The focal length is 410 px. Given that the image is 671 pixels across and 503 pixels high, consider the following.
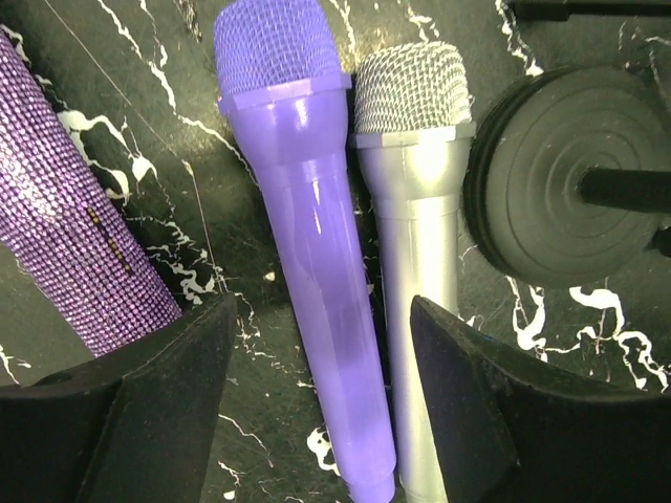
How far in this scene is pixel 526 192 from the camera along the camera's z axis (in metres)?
0.191

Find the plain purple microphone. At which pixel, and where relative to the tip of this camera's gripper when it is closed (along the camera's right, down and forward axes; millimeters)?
(315, 241), offset (-3, -23, 11)

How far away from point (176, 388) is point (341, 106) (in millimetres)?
106

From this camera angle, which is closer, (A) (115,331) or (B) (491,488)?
(B) (491,488)

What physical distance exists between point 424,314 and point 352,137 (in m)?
0.076

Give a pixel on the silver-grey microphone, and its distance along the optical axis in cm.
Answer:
(419,241), 16.7 cm

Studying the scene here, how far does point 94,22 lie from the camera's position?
15.9 centimetres

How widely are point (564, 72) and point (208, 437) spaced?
0.207 meters

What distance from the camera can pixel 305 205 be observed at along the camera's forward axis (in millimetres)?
155

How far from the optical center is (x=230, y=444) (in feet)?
0.703

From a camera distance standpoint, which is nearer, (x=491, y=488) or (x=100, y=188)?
(x=491, y=488)

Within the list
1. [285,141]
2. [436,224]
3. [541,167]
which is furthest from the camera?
[541,167]

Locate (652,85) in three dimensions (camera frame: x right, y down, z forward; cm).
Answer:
(16.5, -8.6, 20.6)

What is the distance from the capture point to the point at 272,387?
0.210 meters

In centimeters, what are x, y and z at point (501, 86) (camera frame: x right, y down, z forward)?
(8.3, -8.0, 19.3)

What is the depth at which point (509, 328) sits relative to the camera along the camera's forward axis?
22.7 cm

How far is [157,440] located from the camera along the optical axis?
0.080 m

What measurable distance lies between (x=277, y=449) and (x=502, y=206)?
0.557 ft

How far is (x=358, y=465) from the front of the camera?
19.8 centimetres
